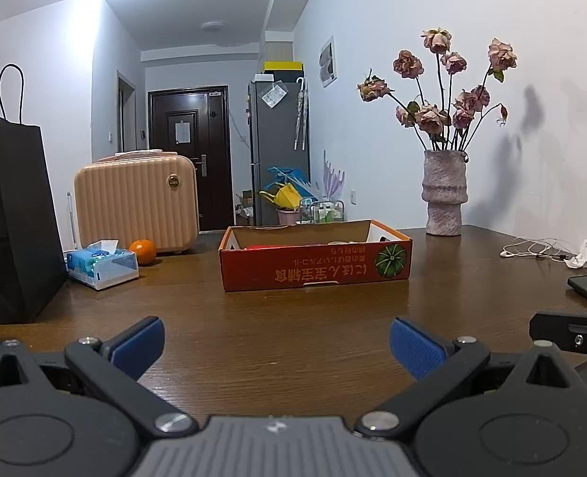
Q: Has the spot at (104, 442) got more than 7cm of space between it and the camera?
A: no
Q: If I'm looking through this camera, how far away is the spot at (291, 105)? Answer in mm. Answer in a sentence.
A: The spot at (291, 105) appears at a camera distance of 3345mm.
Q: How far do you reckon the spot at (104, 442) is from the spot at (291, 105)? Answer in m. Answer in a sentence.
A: A string stretched from the spot at (104, 442) to the spot at (291, 105) would measure 3.566m.
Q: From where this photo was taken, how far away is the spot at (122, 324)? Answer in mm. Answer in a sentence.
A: The camera sees the spot at (122, 324) at a depth of 443mm.
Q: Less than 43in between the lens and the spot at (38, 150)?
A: yes
